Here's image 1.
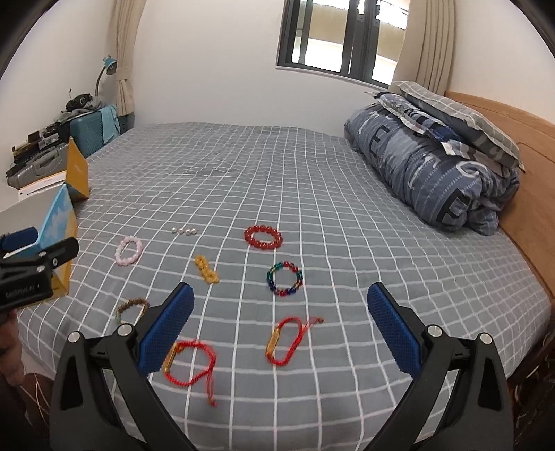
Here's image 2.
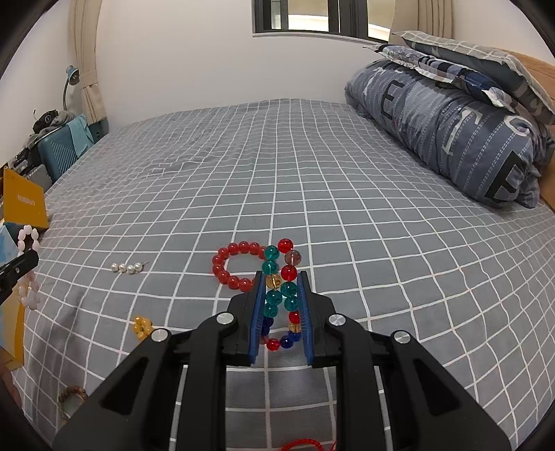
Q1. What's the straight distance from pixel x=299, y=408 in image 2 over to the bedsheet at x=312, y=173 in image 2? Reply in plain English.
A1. Going straight from pixel x=299, y=408 in image 2 to the bedsheet at x=312, y=173 in image 2 covers 413 millimetres.

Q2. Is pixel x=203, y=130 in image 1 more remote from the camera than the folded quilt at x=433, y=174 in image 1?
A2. Yep

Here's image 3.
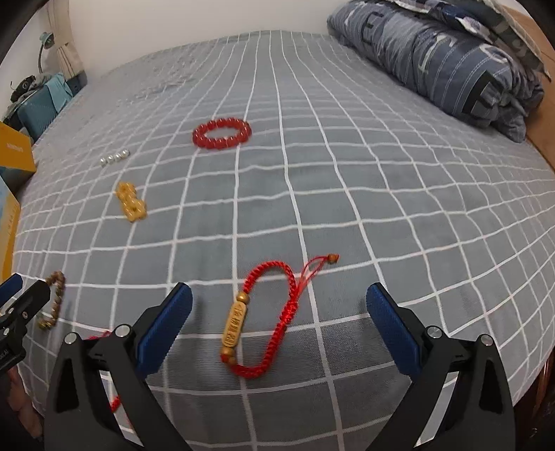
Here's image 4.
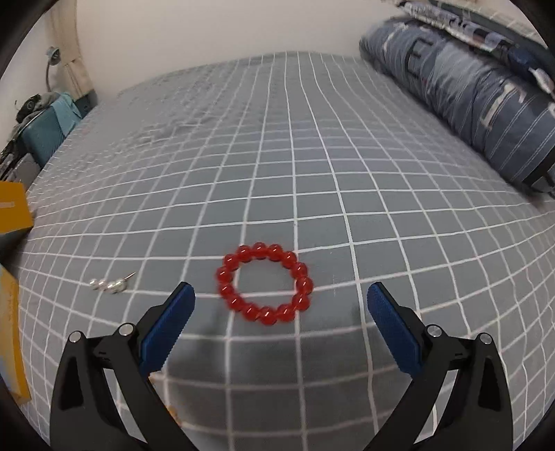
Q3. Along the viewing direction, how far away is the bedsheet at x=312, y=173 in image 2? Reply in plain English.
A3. The camera's distance to the bedsheet at x=312, y=173 in image 2 comes out to 443 millimetres.

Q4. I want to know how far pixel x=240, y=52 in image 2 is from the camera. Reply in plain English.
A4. Seen from the camera, pixel x=240, y=52 in image 2 lies at a depth of 756 millimetres.

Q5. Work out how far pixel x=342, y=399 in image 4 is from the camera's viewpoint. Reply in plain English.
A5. Pixel x=342, y=399 in image 4 appears at a camera distance of 103 millimetres.

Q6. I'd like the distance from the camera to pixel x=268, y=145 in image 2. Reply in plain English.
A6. Pixel x=268, y=145 in image 2 has a depth from the camera of 598 millimetres.

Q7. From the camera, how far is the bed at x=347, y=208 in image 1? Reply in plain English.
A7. The photo places the bed at x=347, y=208 in image 1 at a depth of 584 millimetres.

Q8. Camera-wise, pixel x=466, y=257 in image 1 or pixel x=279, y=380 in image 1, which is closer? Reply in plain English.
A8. Of pixel x=279, y=380 in image 1 and pixel x=466, y=257 in image 1, the one nearer the lens is pixel x=279, y=380 in image 1.

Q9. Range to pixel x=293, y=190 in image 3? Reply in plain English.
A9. Measured from the camera, pixel x=293, y=190 in image 3 is 185 millimetres away.

